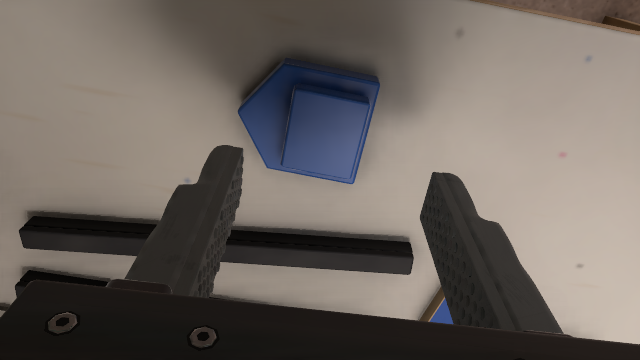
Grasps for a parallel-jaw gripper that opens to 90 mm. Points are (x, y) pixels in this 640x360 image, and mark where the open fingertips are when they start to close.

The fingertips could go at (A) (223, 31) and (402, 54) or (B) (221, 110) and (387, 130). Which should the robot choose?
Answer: B

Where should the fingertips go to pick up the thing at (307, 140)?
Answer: [[216, 101], [390, 136]]

